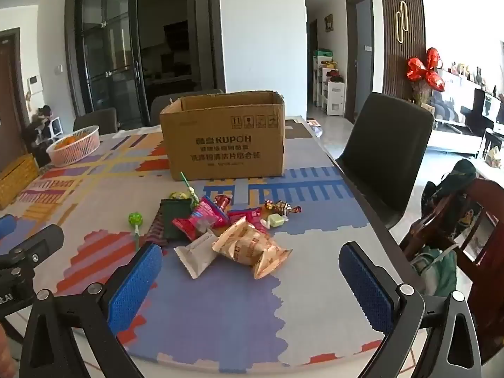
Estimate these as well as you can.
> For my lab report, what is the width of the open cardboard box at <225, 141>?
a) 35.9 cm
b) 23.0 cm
b
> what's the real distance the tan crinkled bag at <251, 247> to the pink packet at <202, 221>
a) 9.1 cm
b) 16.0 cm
a
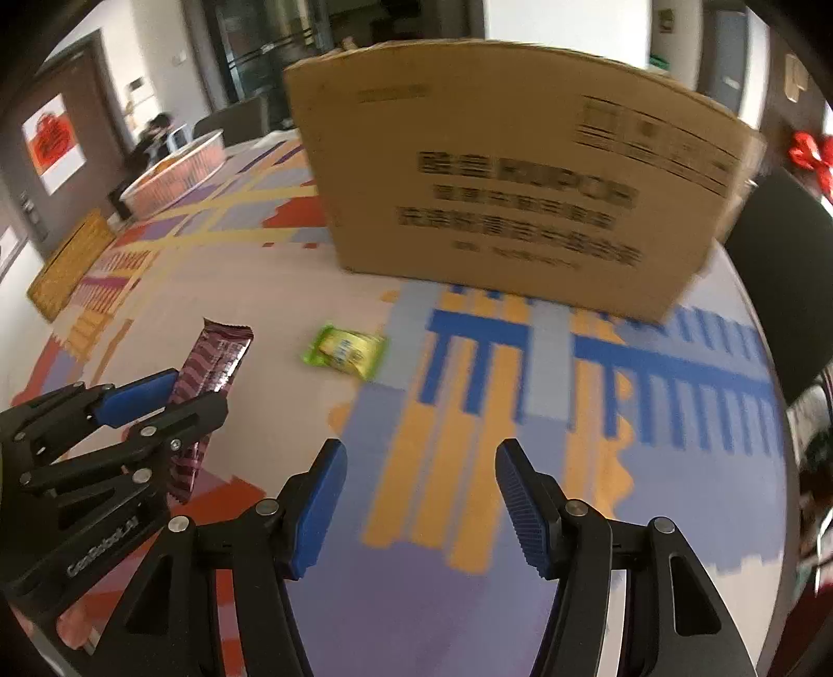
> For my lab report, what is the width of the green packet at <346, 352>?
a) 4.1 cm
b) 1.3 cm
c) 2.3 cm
c
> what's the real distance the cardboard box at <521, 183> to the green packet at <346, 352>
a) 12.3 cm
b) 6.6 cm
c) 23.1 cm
a
